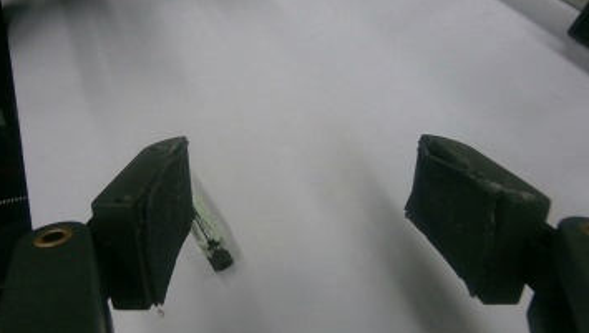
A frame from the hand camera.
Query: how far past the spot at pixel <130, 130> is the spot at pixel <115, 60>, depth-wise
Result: Around 3.1 centimeters.
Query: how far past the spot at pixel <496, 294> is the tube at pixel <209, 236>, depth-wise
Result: Around 7.6 centimeters.
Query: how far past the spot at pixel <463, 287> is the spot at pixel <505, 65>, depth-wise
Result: Around 2.9 centimeters.
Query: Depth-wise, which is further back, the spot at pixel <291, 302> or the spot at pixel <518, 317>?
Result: The spot at pixel <291, 302>.
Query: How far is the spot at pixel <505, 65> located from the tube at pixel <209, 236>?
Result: Around 14.0 centimeters.
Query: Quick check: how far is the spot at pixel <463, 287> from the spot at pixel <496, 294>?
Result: Around 5.3 centimeters.
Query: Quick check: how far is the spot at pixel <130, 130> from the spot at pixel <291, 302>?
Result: Around 13.5 centimeters.
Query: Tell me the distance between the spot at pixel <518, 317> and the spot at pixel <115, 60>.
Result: Around 25.2 centimeters.
